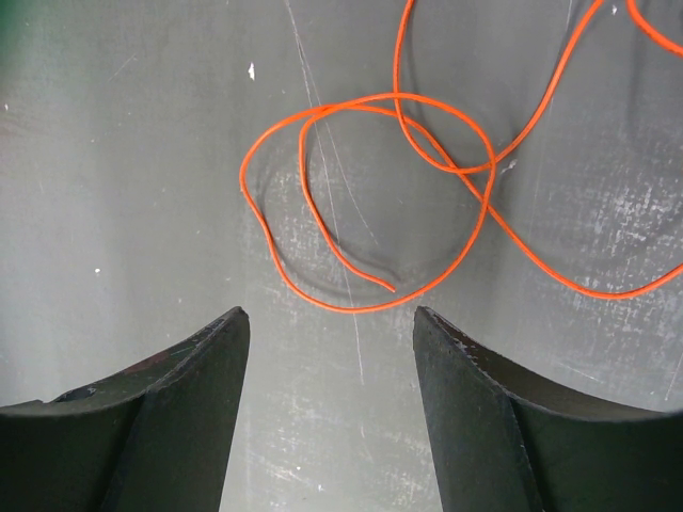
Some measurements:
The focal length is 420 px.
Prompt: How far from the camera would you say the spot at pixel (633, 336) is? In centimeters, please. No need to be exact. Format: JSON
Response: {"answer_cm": 15}

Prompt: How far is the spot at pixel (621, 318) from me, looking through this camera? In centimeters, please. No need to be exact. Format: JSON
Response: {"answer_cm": 15}

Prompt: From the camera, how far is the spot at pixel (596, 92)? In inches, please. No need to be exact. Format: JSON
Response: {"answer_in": 5}

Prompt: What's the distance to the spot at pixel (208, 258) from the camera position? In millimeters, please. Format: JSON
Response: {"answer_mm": 219}

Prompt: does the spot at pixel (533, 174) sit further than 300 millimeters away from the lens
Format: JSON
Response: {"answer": false}

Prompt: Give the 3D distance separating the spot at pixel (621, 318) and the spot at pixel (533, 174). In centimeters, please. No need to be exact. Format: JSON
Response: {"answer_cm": 6}

